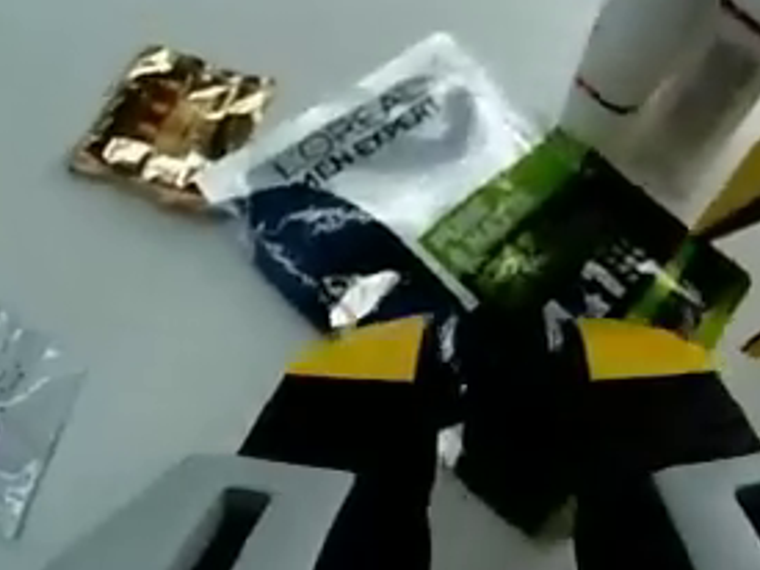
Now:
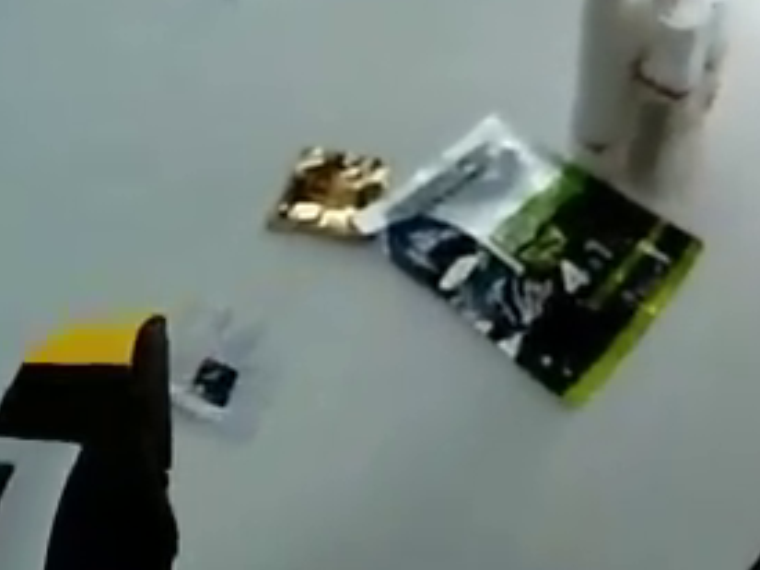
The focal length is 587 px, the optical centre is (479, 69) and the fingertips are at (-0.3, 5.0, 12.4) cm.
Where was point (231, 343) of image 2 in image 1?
out of view
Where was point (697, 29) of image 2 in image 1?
out of view
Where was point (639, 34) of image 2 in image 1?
out of view
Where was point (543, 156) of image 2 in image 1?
[518, 108]
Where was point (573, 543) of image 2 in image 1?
out of view
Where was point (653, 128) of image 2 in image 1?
[722, 87]
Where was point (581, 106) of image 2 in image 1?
[609, 34]
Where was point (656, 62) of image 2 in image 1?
out of view
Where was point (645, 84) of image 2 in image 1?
[731, 14]
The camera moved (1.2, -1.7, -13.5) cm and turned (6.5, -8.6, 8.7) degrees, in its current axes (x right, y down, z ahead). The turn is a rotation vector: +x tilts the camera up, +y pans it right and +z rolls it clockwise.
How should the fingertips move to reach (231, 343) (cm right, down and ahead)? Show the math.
In image 1: out of view, so can't triangulate
Depth ~ 25.8 cm
Right of the camera ~ -12.7 cm
Down from the camera ~ 14.1 cm
Offset = (right, down, depth) - fingertips = (-12.7, 14.1, 25.8) - (-0.3, 5.0, 12.4) = (-12.4, 9.1, 13.4) cm
Between the fingers? no
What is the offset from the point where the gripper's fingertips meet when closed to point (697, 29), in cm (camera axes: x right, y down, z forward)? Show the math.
In image 1: out of view, so can't triangulate
Depth ~ 26.0 cm
Right of the camera ~ 10.2 cm
Down from the camera ~ -1.9 cm
Offset = (right, down, depth) - fingertips = (10.2, -1.9, 26.0) - (-0.3, 5.0, 12.4) = (10.5, -6.9, 13.6) cm
Between the fingers? no
